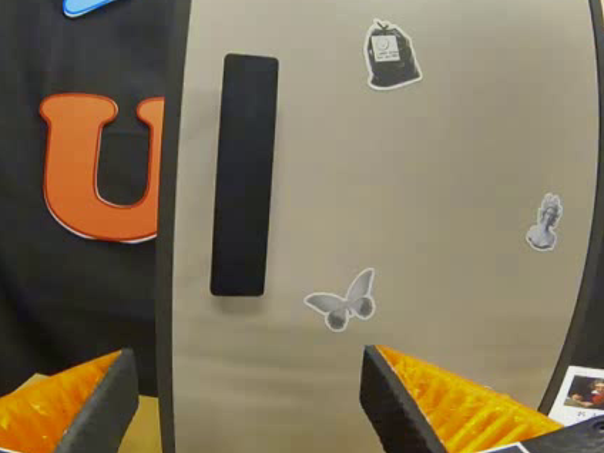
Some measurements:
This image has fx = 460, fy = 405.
From the camera, how far is point column 331, row 261? Round it.
The camera is 31 centimetres from point column 331, row 261.

Has the cabinet door seen at column 396, row 180 got more than 20 centimetres of space between it and the camera? True or false?
true

How far does point column 415, row 190 lie from the point of view of this shot? Round it.
Point column 415, row 190 sits about 31 centimetres away.

In terms of distance to the camera, which is greater: point column 161, row 63 or point column 378, row 6?
Point column 161, row 63 is further.

At what distance from the camera does point column 537, row 378 appear? Round it.
About 37 centimetres from the camera.

Please report the distance between the lens and point column 490, row 141. Round it.
That's 32 centimetres.

